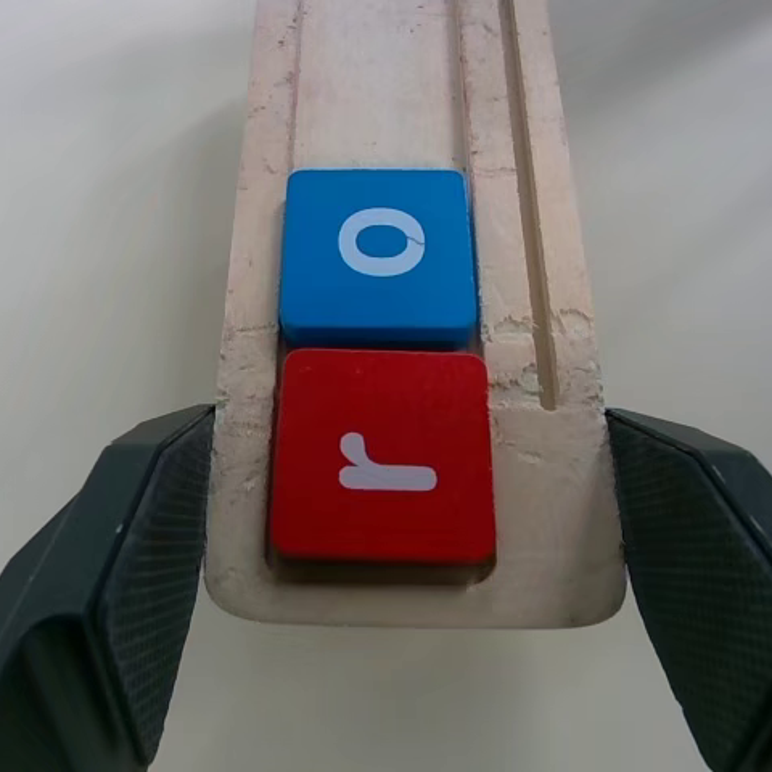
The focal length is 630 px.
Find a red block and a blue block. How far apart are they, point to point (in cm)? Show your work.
Red block: at (383, 454), depth ≈ 8.8 cm
Blue block: at (375, 250), depth ≈ 10.2 cm
Offset in the image plane ≈ 3.2 cm
Depth offset = 10.2 - 8.8 = 1.4 cm
Straight-line distance = √(offset in the image plane² + depth offset²) = √(3.2² + 1.4²) = 3.5 cm
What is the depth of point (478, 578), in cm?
8.8
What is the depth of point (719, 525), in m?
0.068
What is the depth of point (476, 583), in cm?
8.8
